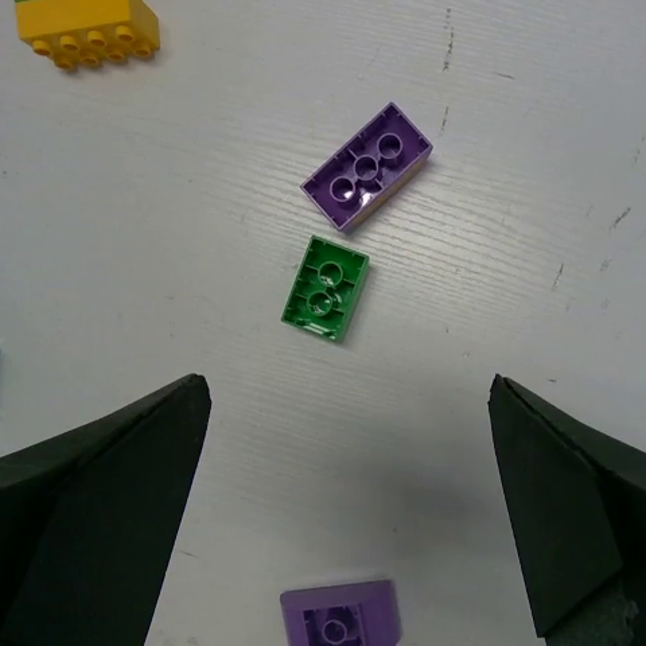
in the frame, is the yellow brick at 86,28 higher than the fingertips Yes.
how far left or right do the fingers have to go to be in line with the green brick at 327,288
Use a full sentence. The left/right gap between the gripper fingers and the green brick at 327,288 measures 1.7 centimetres to the left.
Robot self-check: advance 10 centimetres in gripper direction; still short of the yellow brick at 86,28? yes
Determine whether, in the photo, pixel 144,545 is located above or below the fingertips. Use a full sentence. In the photo, pixel 144,545 is below the fingertips.
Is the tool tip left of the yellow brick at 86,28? no
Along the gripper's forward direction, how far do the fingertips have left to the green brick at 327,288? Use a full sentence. For the fingertips to be even with the green brick at 327,288, the arm must advance 10.7 centimetres.
